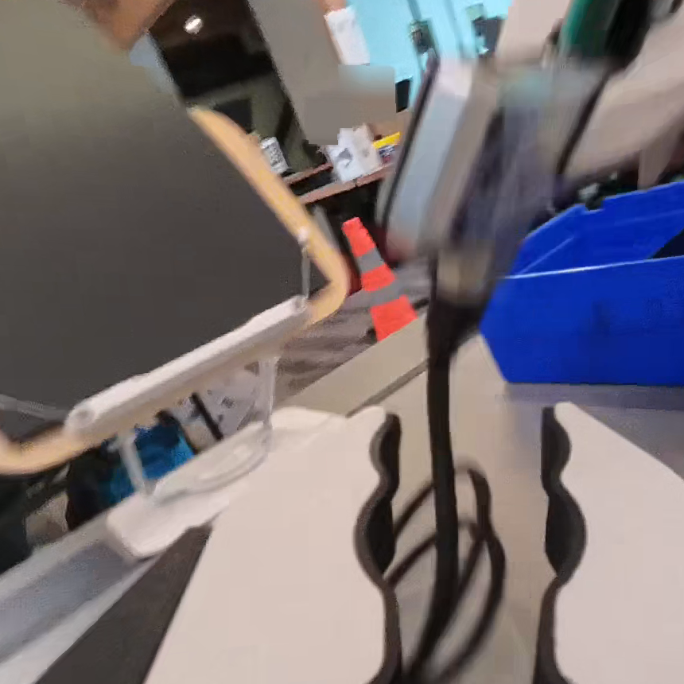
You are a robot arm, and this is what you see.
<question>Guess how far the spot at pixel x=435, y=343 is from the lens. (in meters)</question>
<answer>0.194</answer>
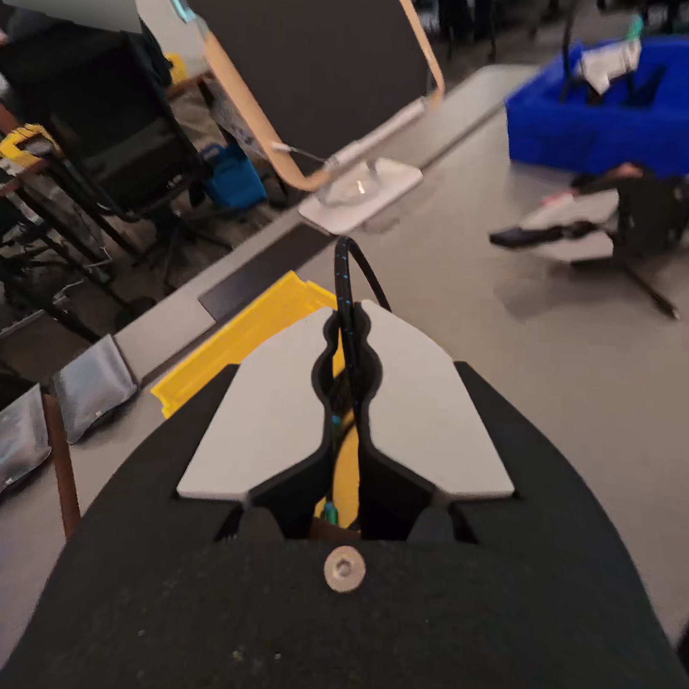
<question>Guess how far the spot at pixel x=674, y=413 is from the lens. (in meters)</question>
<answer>0.309</answer>
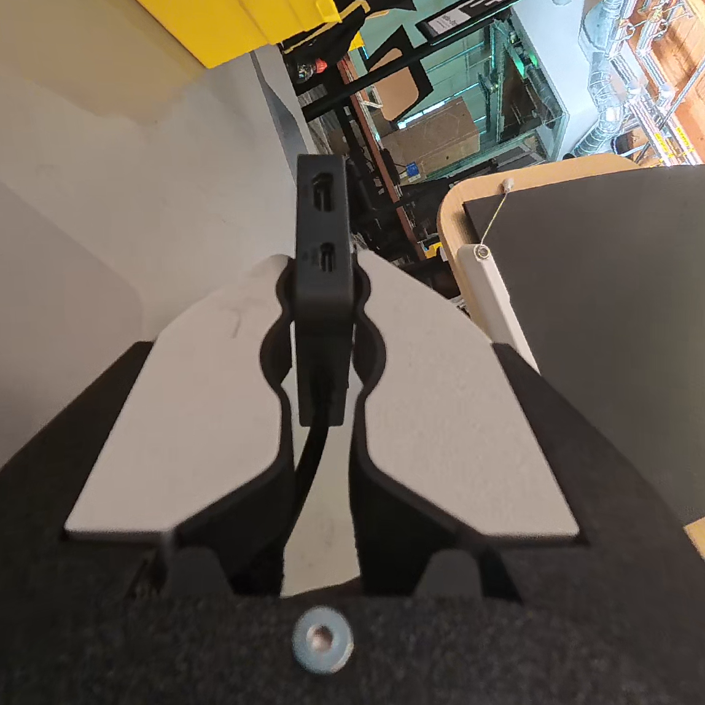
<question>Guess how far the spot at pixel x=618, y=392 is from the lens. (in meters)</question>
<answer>0.406</answer>
